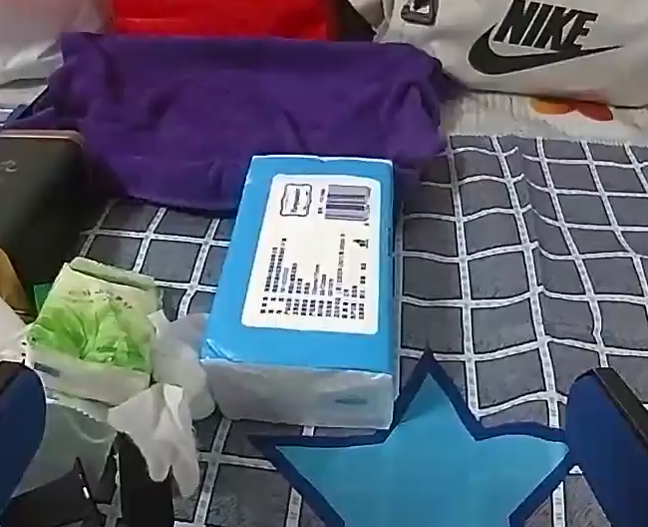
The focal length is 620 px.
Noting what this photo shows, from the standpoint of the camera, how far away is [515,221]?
403mm

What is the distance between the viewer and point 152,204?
435 millimetres

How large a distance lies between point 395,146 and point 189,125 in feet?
0.59

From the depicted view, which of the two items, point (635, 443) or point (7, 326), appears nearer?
point (635, 443)

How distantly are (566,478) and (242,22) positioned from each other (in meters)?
0.48

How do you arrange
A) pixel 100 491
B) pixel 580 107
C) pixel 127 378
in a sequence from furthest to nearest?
1. pixel 580 107
2. pixel 100 491
3. pixel 127 378

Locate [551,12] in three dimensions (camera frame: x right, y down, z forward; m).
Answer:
(0.203, -0.216, 0.482)

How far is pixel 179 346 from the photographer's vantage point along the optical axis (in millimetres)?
277

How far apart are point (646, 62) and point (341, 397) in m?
0.44

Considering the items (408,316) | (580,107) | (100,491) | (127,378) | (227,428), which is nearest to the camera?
(127,378)

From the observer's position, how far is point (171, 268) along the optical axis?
390 mm

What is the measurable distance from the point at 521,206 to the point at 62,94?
1.315 feet

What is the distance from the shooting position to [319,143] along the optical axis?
1.569 ft

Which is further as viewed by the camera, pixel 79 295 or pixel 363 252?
pixel 363 252

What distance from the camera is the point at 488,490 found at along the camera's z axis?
0.896ft

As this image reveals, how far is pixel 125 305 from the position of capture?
268 millimetres

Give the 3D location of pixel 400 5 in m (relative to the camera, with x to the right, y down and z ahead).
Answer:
(0.072, -0.236, 0.528)

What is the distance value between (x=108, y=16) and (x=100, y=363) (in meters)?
0.50

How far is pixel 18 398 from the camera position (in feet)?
0.31

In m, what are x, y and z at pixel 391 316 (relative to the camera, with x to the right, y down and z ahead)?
(0.032, 0.026, 0.293)

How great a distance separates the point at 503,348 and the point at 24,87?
0.53 metres

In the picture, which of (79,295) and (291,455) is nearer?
(79,295)

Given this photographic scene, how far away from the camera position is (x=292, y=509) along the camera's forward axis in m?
0.28
